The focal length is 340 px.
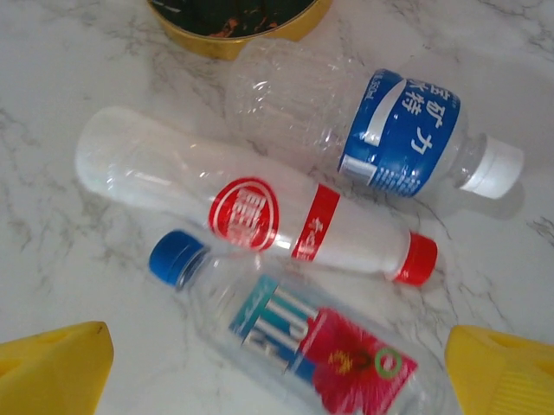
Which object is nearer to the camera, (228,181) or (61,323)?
(228,181)

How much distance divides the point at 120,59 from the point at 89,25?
0.152ft

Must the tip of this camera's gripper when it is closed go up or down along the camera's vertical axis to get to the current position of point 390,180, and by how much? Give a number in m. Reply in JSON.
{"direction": "up", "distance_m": 0.052}

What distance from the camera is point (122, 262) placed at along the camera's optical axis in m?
0.231

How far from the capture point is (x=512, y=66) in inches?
9.21

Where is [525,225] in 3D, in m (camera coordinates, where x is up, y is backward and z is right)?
(-0.009, -0.210, 0.155)

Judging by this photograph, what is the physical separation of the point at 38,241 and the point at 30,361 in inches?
8.27

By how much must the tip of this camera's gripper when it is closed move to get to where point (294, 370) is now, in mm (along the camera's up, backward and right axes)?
(-38, -64, 8)

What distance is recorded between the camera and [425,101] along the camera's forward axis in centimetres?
16.6

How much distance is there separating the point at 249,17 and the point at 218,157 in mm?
123

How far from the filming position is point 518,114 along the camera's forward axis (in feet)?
0.741

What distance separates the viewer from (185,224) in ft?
0.761

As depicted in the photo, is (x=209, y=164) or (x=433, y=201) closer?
(x=209, y=164)

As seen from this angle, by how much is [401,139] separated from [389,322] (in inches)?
4.32

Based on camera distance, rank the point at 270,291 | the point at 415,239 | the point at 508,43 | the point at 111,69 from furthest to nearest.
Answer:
the point at 111,69
the point at 508,43
the point at 415,239
the point at 270,291

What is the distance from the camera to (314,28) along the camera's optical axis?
256 millimetres

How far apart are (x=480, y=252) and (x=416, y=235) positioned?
0.052 meters

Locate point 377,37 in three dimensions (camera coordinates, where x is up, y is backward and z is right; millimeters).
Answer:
(127, -249, 74)

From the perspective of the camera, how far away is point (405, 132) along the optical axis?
6.55 inches

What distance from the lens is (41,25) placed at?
28.3cm

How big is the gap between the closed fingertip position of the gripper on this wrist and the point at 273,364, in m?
0.076

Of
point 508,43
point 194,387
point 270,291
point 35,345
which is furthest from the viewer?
point 508,43

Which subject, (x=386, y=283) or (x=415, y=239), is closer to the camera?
(x=415, y=239)

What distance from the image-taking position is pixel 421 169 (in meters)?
0.171

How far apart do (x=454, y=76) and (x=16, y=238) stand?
332 mm

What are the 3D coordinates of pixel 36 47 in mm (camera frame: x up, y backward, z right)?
(134, -278, -198)

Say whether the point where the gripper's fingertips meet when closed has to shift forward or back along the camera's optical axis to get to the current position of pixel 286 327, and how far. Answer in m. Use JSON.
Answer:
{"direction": "forward", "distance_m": 0.067}
